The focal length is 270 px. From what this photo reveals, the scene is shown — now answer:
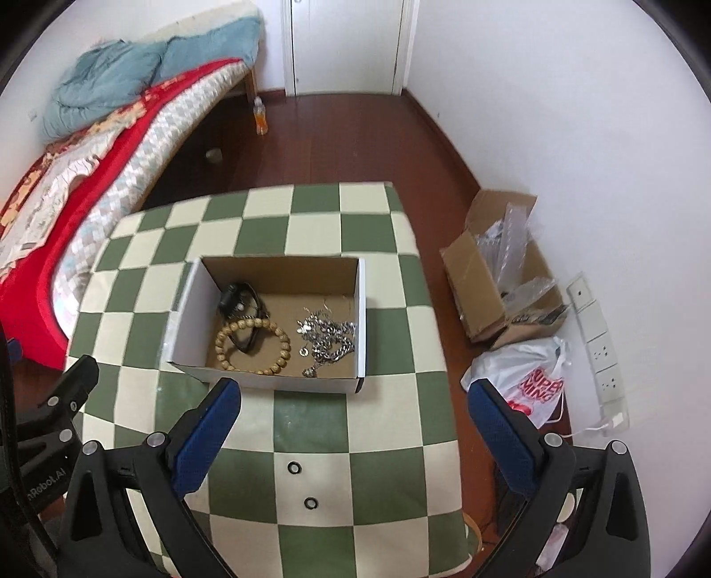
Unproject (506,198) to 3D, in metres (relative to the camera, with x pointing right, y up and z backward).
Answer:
(0.452, 0.307, -0.679)

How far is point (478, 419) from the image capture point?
9.1 cm

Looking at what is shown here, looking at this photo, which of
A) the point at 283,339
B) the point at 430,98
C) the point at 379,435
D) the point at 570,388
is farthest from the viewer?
the point at 430,98

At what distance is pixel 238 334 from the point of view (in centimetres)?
29.9

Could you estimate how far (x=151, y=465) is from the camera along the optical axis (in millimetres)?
49

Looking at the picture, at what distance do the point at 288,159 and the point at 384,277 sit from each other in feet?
3.813

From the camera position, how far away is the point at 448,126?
1.245 m

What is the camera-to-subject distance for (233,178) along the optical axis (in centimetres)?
113.4

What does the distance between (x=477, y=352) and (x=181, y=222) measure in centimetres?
83.6

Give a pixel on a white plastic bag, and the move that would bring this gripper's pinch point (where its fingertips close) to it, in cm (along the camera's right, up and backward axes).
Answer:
[529,383], offset (42.7, -16.0, -41.8)

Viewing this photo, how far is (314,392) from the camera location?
10.64 inches

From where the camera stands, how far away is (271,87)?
164.1cm

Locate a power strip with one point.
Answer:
[600, 347]

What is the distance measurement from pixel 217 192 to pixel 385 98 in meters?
1.559

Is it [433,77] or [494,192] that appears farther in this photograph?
[433,77]

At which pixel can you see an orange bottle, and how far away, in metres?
[261, 118], 1.282 metres

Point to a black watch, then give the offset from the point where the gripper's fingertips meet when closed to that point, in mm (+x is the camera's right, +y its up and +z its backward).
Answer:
[238,303], offset (-136, 36, -173)

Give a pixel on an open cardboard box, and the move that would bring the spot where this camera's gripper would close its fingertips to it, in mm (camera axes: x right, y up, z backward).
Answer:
(360, 311), offset (5, 28, -113)

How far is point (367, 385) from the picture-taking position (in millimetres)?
282

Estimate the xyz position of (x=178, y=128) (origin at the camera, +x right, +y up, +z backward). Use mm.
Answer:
(-595, 592, -649)

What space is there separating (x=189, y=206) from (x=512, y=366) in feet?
2.633

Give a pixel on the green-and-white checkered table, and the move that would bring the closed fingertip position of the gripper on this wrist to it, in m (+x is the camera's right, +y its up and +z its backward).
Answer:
[311,427], offset (-0.044, -0.091, -0.128)

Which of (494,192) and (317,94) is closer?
(494,192)
